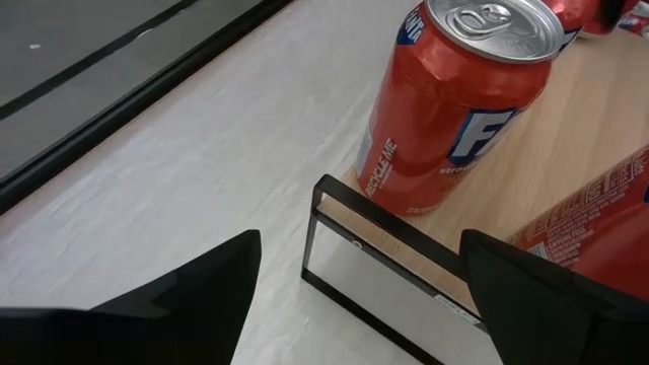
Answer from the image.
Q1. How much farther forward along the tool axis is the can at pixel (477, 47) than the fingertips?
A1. 29 millimetres

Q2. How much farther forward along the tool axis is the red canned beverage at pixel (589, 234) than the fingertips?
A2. 22 millimetres

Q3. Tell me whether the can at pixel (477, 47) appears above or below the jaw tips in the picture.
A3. above

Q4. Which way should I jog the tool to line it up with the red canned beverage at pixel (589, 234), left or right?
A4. right

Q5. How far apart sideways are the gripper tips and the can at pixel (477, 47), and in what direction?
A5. right 43 millimetres

